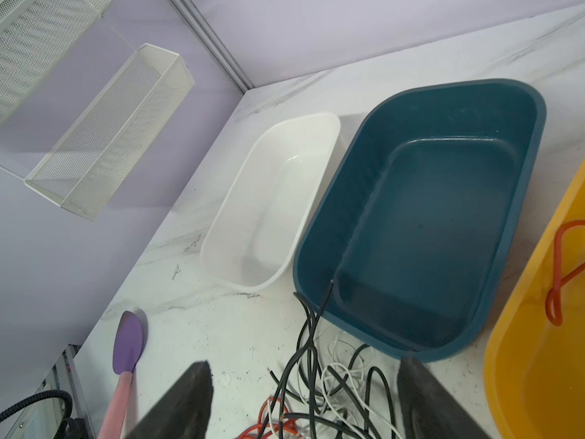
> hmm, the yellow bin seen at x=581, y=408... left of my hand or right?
right
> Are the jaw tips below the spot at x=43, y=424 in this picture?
no
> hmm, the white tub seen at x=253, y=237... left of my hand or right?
left
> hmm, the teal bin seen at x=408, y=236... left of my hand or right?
right
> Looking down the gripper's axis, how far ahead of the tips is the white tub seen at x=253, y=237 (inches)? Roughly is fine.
approximately 12 in
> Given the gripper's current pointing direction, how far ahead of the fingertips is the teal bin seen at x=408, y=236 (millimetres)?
approximately 185 mm
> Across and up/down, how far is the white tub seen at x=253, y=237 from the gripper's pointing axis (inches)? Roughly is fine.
left: 3 in and down: 5 in
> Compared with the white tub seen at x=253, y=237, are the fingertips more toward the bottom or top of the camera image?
bottom
